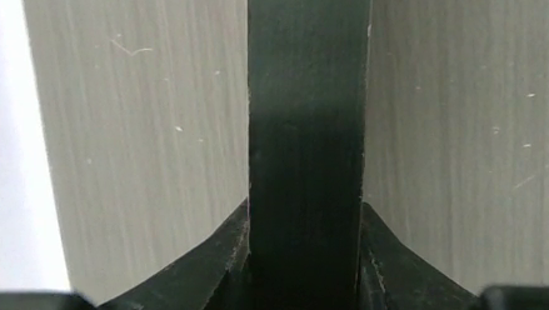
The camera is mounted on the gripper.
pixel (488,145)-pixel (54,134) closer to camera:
pixel (488,145)
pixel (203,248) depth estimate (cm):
10.3
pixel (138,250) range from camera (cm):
60.7
